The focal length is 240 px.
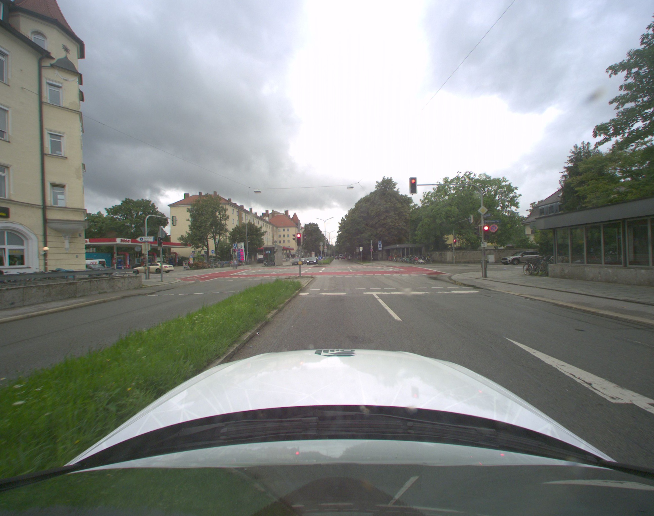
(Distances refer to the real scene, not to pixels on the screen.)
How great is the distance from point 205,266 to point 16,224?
24684 millimetres

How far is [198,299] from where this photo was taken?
9617mm

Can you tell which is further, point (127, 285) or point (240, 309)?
point (127, 285)

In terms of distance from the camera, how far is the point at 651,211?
7.95m

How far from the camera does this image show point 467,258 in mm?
33737

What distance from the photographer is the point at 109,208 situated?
209 ft

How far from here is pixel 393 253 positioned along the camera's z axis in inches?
1793

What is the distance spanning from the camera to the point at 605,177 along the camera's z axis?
20464 mm

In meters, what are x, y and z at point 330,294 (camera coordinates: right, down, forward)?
(-0.05, 1.47, 9.71)

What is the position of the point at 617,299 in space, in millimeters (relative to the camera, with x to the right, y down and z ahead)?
(8244, 1234, 7047)

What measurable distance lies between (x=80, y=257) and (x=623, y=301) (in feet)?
98.0

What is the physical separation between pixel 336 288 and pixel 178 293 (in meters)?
7.69

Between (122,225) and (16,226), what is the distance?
6164 cm

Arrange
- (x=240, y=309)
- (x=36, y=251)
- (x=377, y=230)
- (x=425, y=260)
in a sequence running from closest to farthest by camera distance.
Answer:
(x=240, y=309) → (x=36, y=251) → (x=425, y=260) → (x=377, y=230)

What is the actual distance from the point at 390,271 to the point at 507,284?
10.8 metres

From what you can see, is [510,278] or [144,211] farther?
[144,211]

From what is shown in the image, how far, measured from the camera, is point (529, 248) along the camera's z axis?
109 feet

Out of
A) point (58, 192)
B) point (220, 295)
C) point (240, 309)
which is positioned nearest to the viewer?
point (240, 309)

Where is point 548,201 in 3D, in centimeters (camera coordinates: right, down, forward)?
(4200, -1056, 4739)

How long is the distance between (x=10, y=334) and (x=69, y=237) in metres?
17.5

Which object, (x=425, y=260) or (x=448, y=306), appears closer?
(x=448, y=306)

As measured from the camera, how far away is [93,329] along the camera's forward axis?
18.7 ft

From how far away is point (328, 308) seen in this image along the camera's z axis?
7.08 metres
